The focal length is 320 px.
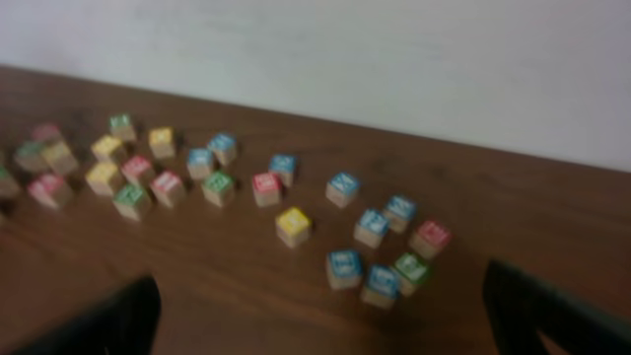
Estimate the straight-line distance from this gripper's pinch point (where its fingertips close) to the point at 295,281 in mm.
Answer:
288

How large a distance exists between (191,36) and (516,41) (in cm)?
48.3

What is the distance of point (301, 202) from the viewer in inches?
17.61

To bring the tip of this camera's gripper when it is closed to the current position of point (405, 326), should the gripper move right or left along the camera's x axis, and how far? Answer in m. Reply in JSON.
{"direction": "right", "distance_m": 0.100}

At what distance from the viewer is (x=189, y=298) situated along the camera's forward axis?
1.152 ft

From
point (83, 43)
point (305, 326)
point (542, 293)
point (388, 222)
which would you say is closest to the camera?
point (542, 293)

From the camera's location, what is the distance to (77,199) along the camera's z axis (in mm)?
436

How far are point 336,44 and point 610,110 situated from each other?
41.3 cm

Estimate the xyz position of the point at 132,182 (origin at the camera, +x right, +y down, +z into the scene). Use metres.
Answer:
(-0.253, 0.010, 0.449)

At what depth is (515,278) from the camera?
79mm

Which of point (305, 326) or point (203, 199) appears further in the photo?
point (203, 199)

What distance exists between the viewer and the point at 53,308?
13.32 inches

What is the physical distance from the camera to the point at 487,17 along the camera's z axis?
0.41m

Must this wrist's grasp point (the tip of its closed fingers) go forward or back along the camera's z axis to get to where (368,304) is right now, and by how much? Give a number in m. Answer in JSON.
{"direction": "forward", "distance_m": 0.260}

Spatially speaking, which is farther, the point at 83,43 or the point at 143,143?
the point at 83,43

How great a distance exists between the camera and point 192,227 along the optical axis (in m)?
0.41

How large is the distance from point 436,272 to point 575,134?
34.2cm

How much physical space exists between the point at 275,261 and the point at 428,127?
1.137 ft

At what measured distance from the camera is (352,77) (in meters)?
0.51

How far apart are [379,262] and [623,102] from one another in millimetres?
422

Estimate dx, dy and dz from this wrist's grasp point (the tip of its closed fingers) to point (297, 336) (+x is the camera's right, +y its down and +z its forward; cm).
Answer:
(-1.5, 13.1, 23.5)

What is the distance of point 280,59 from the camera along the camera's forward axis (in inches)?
20.37

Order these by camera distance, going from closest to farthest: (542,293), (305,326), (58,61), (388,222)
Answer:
(542,293) → (305,326) → (388,222) → (58,61)

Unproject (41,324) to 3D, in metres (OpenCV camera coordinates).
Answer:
(-0.278, 0.153, 0.327)

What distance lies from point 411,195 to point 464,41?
0.23 m

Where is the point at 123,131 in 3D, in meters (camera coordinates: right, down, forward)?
(-0.300, -0.070, 0.505)

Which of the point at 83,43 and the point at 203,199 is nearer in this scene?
the point at 203,199
